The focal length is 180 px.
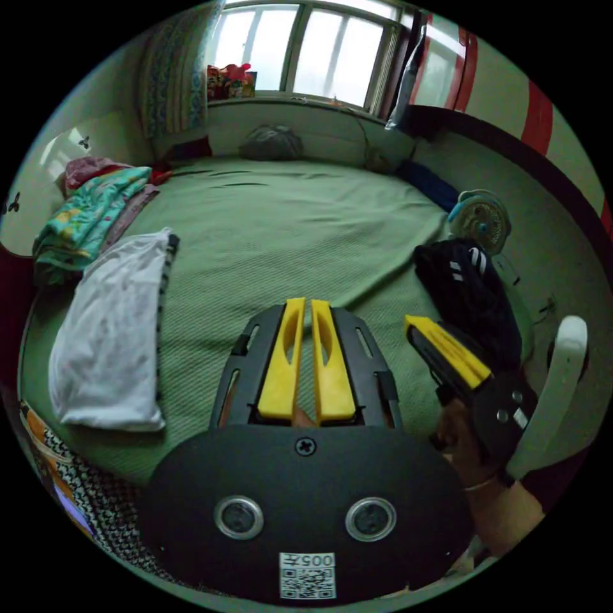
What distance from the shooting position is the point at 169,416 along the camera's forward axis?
16.4 cm

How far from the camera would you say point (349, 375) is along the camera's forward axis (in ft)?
0.245

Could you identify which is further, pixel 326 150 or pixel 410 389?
pixel 326 150

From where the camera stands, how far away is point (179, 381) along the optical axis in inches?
7.38

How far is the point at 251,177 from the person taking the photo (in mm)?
579

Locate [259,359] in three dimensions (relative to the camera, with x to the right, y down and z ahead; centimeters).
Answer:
(-2.3, 2.2, 7.9)

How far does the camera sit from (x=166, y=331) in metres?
0.212

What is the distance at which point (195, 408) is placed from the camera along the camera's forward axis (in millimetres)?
179

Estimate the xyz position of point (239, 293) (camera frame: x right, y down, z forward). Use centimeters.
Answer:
(-10.9, -2.7, 26.7)

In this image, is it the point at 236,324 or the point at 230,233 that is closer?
the point at 236,324

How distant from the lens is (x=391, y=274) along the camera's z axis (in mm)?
340

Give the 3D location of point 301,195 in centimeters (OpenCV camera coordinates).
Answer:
(-2.6, -37.1, 50.8)

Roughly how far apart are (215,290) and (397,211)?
26.33 inches

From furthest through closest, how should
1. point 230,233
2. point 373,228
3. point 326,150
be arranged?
point 326,150 → point 373,228 → point 230,233

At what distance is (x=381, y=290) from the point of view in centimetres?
32.1

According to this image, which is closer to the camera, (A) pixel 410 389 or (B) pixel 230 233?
(A) pixel 410 389

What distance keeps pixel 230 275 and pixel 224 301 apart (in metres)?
0.053

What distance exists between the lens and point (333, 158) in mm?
892

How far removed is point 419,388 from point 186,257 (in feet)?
1.525

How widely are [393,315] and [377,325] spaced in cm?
4.4

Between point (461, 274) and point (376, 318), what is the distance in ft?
0.636

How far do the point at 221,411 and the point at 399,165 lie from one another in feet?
5.213

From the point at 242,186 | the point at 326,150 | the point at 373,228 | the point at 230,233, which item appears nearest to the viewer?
the point at 230,233
